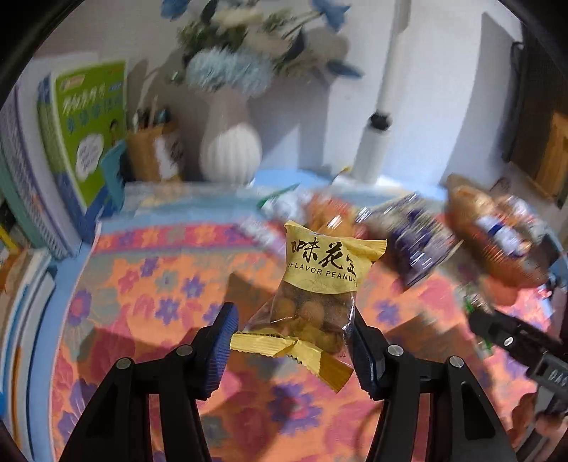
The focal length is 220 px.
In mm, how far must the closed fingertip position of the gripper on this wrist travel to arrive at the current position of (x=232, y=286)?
86

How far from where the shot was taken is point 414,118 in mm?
321

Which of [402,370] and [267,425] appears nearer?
[402,370]

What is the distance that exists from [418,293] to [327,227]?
129 mm

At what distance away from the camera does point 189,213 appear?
0.870 feet

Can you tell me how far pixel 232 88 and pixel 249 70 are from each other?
30 millimetres

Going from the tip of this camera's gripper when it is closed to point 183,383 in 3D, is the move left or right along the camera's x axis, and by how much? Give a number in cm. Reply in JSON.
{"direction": "left", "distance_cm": 3.3}

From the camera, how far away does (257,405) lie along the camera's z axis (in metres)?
0.128

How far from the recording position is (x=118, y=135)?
249 millimetres

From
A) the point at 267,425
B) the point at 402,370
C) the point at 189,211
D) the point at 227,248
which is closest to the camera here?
the point at 402,370

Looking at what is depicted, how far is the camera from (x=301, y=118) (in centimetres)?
32.7

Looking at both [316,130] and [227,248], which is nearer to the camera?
[227,248]

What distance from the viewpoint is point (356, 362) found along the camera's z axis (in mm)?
84

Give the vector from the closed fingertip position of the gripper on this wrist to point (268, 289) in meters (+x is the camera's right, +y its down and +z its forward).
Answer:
(-0.015, 0.004, 0.073)

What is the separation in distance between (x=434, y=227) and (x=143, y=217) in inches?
14.63

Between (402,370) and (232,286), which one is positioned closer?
(402,370)

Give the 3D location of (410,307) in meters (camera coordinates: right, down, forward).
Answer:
(0.131, 0.062, 0.194)

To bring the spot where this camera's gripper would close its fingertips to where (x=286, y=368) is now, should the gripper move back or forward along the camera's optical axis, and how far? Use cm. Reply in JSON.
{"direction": "forward", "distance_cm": 2.1}

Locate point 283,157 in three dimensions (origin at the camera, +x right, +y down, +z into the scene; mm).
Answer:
(-4, -169, 381)

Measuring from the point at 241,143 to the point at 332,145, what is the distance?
0.187 metres

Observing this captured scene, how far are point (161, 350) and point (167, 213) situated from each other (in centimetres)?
18.3

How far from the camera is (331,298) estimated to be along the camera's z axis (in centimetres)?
10.2

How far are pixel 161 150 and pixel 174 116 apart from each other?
0.275 feet

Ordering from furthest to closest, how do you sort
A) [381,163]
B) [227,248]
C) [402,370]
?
[381,163]
[227,248]
[402,370]

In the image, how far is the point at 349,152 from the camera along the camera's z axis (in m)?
0.381

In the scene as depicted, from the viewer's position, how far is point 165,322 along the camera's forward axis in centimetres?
16.5

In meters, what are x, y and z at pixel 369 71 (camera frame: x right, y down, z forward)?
(0.143, -0.301, 0.258)
